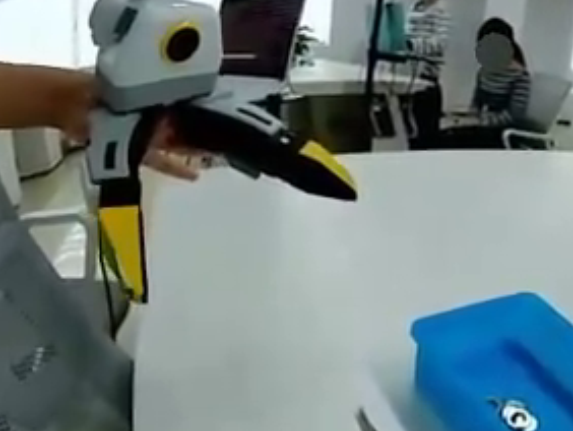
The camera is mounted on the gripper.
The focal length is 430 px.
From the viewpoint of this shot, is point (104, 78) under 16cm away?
No
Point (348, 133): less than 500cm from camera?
Yes
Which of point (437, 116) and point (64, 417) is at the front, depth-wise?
point (64, 417)
